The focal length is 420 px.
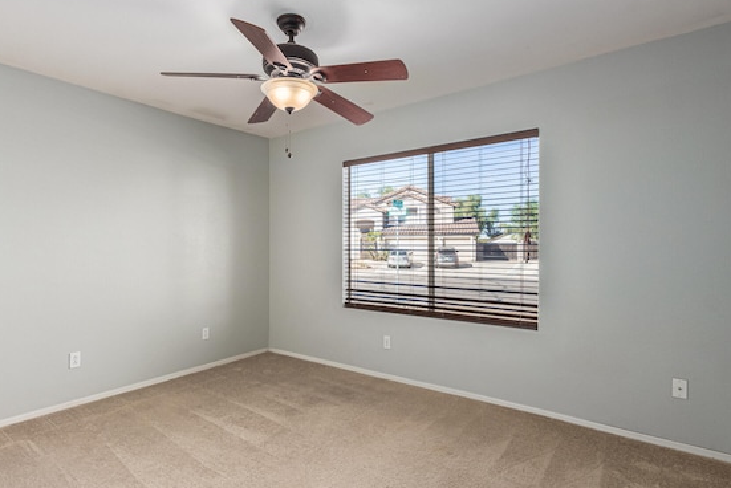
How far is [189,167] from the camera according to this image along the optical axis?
4.19 m

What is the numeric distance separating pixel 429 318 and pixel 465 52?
2186mm

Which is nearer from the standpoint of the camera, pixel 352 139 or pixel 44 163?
pixel 44 163

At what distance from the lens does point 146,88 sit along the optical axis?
11.1 ft

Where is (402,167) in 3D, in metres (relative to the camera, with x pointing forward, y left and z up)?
(4.05, -0.35, 0.73)

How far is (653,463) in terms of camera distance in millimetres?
2585

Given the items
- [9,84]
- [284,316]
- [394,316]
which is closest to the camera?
[9,84]

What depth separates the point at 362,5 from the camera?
7.56 ft

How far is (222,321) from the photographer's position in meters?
4.52

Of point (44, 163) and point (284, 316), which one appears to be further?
point (284, 316)

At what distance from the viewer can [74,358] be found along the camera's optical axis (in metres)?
3.29

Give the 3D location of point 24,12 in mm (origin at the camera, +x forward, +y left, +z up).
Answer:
(2271, 1915, 1300)

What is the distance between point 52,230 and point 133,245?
0.66 m

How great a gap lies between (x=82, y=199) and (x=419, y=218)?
2.88 m

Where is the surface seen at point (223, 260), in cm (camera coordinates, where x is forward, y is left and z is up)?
(453, 155, -18)

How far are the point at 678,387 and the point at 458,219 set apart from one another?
73.0 inches

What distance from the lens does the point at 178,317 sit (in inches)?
161

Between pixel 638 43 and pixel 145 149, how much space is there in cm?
394

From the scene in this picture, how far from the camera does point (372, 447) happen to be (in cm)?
272

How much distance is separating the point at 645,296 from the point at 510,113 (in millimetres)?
1621

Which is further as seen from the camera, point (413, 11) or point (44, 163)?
point (44, 163)

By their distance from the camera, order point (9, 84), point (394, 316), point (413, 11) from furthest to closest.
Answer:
point (394, 316) → point (9, 84) → point (413, 11)

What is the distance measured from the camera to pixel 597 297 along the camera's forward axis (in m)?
3.03
